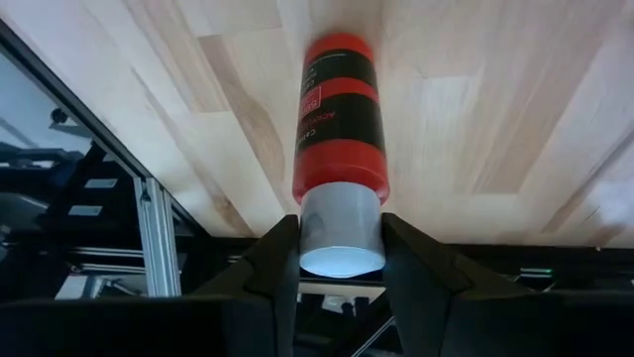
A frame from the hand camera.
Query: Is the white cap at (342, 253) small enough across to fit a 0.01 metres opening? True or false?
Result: False
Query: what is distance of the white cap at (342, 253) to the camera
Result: The distance from the camera to the white cap at (342, 253) is 90 millimetres.
